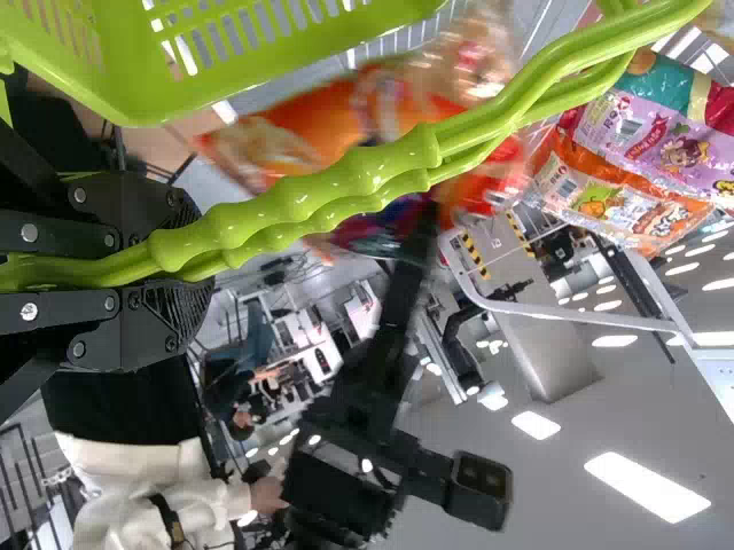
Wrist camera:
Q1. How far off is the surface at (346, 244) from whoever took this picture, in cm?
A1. Estimated at 30.5 cm.

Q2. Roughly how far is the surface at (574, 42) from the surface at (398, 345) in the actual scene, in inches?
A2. It's about 9.2 in.

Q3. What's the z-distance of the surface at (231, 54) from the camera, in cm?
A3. 32.7 cm.

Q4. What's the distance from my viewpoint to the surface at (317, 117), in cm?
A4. Maybe 26.5 cm.

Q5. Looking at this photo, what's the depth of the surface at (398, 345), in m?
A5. Approximately 0.326 m.

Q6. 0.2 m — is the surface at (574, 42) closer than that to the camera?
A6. yes

